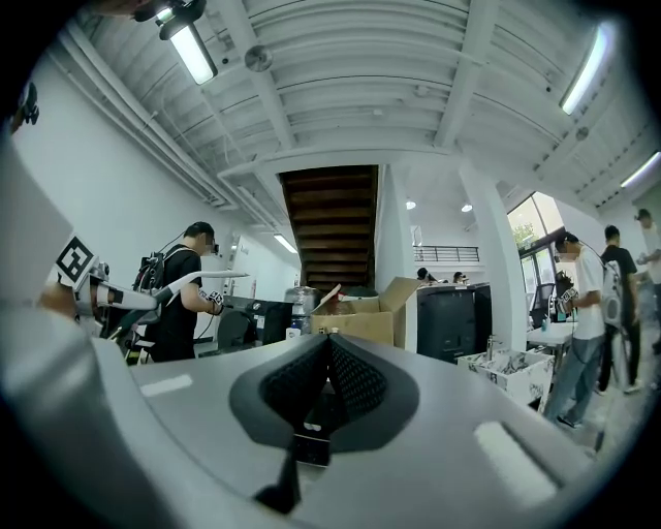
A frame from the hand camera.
lens-to-point at (336, 248) distance	2.6 metres
foreground pick, the point at (452, 195) vs the point at (441, 250)	The point at (452, 195)
the point at (250, 254) depth estimate	3.1 metres
distance from camera to the point at (282, 287)	4.4 metres
the point at (329, 117)–the point at (282, 287) distance	4.1 metres
